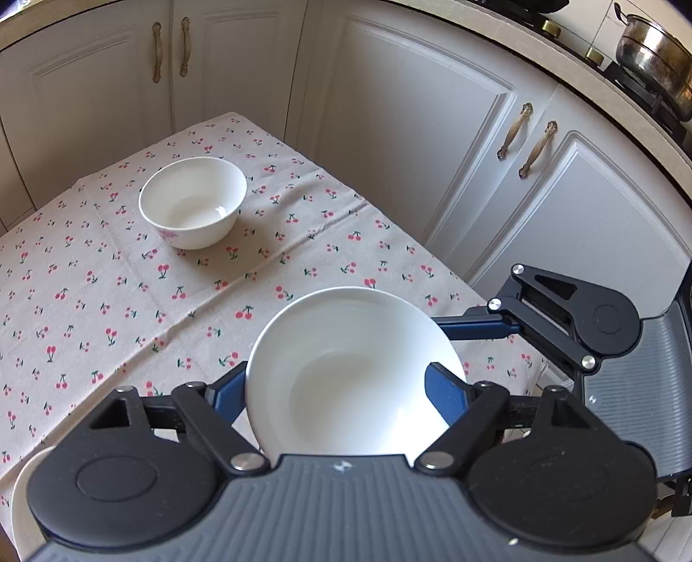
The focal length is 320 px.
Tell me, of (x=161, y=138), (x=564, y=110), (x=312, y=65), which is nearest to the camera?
(x=564, y=110)

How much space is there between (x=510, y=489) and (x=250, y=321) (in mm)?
256

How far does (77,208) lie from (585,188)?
814 mm

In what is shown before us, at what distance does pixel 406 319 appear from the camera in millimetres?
169

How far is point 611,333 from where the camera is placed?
0.12 m

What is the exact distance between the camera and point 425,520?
44mm

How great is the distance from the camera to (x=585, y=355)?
119 mm

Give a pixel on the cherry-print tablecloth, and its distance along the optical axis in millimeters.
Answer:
(130, 303), 257 millimeters

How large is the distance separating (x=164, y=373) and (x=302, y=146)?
2.831 feet

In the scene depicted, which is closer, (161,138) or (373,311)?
(373,311)

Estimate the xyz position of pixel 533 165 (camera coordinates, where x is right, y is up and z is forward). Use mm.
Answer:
(371, 244, 512)

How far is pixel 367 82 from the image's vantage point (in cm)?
65.3

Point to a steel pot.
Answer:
[653, 52]

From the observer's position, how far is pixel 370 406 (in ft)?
0.52

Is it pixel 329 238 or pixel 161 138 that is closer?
pixel 329 238

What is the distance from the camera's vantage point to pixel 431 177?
70.8cm

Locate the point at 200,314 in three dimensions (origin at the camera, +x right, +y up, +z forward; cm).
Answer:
(-12.7, -2.1, 26.8)

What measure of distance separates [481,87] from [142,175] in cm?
60.9

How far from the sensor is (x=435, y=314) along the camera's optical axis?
32.0cm
